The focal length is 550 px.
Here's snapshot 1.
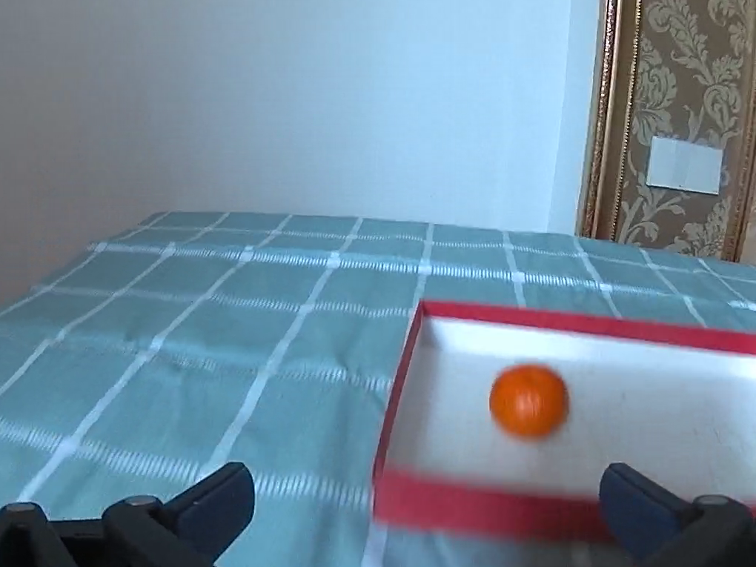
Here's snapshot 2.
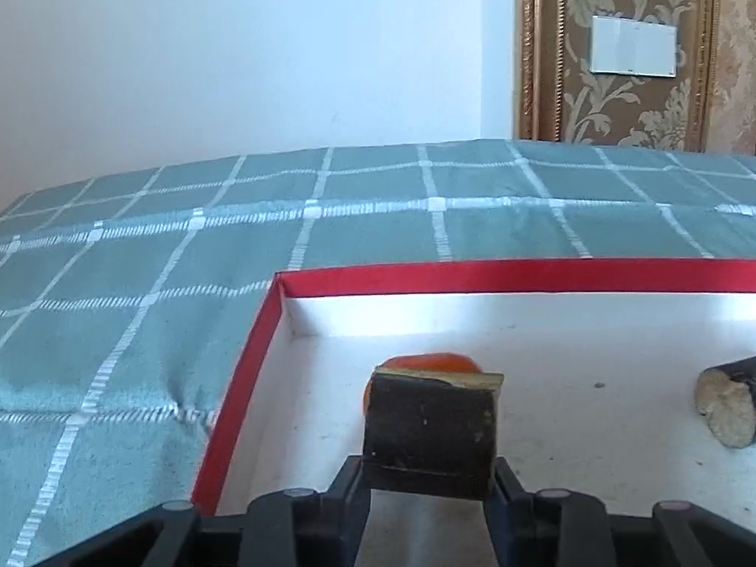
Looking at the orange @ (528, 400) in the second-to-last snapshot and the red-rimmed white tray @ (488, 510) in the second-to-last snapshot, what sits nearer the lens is the red-rimmed white tray.
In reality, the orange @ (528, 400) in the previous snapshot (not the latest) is 43 millimeters wide.
